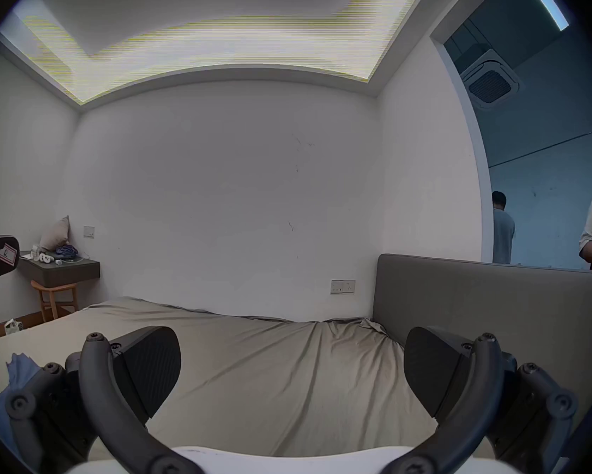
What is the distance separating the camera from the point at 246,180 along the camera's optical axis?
1324mm

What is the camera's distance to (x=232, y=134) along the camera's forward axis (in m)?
1.32

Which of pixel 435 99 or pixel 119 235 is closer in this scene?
pixel 435 99

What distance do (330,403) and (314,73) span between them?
6.602 feet

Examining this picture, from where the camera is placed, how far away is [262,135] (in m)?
1.34

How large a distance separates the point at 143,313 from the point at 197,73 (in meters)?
1.89

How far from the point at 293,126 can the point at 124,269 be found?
1.75 metres

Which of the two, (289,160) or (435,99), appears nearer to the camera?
(435,99)

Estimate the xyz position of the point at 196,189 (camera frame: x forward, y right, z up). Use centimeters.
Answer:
(128.6, -70.3, 33.7)

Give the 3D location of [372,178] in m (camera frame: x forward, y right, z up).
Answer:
(1.415, 0.581, 0.445)

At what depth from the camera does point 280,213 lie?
52.93 inches

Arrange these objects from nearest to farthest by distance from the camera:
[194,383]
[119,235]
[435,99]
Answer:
[194,383] < [435,99] < [119,235]

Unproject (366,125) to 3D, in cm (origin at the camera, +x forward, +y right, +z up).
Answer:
(142.2, 58.2, 91.1)

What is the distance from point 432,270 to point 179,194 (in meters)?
1.62

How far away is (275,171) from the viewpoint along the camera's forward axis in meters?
1.35

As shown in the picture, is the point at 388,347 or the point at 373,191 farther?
the point at 373,191

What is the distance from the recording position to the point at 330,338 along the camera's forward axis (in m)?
1.07

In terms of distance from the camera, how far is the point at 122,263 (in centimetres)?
120.7

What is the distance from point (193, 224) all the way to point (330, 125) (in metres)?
1.26

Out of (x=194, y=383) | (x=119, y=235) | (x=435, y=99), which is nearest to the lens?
(x=194, y=383)

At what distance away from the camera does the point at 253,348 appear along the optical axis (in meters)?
0.90

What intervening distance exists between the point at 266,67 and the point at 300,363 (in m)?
1.97

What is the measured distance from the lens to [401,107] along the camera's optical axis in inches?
43.59
